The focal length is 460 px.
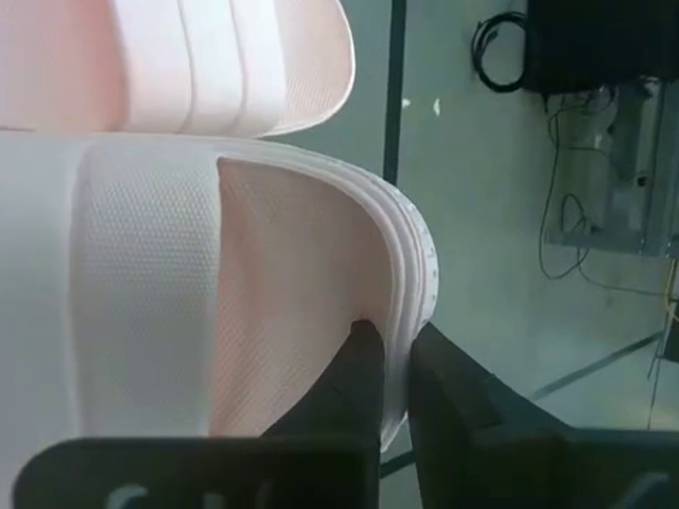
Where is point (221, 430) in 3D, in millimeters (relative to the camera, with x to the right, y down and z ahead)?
(-31, 47, 122)

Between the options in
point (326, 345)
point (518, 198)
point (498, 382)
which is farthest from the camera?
point (518, 198)

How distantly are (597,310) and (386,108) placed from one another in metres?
2.144

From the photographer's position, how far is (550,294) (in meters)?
2.510

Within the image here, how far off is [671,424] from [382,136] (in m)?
3.995

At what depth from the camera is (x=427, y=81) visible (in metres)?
1.741

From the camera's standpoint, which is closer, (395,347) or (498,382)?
(498,382)

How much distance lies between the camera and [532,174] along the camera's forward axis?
2260 millimetres

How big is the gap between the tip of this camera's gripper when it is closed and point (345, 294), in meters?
0.015

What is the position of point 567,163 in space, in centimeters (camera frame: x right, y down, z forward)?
(123.2, -49.2, 244.3)

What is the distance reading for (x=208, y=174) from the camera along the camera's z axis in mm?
109

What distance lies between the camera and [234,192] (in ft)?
0.374

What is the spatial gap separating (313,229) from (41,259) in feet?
0.194

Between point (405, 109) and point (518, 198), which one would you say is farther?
point (518, 198)

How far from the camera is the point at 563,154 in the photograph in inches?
94.48

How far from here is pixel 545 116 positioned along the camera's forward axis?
2264 millimetres

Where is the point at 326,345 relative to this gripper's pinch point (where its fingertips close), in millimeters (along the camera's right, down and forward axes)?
(-17, 4, 9)

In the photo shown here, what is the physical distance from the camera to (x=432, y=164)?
1808 mm

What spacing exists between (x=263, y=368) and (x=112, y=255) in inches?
1.90

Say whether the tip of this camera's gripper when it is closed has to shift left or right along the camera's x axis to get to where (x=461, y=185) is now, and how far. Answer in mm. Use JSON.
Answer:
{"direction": "right", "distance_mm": 504}

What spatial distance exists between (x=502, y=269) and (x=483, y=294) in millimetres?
183

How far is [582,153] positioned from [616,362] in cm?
160.0

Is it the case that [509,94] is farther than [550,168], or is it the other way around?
[550,168]

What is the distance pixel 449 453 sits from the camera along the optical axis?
69mm

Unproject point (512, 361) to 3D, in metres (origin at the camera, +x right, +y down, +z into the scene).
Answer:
(0.898, 0.553, 2.353)

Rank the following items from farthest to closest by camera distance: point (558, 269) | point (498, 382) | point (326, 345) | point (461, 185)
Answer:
point (558, 269), point (461, 185), point (326, 345), point (498, 382)

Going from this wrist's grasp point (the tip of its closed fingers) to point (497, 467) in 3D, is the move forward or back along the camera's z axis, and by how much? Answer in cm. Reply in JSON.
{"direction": "back", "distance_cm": 5.5}
